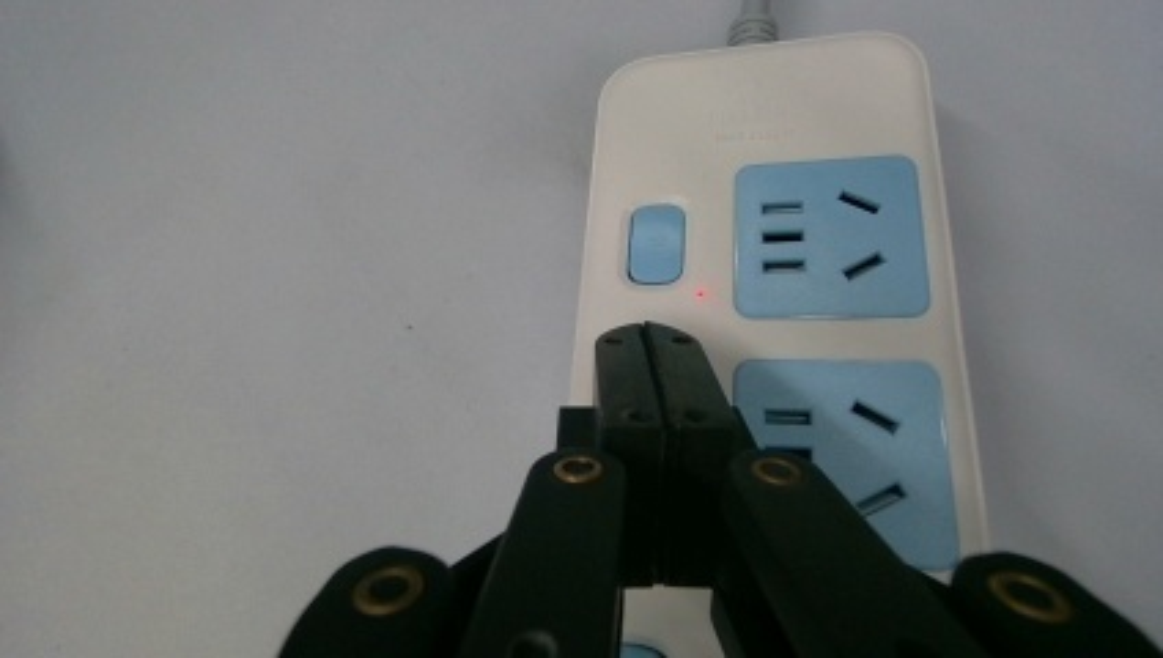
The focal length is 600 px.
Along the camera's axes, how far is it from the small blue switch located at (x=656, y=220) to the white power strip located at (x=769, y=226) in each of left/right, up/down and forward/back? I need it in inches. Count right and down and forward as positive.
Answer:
[0.8, 0.1, -0.3]
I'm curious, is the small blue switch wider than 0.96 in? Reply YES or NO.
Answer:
NO
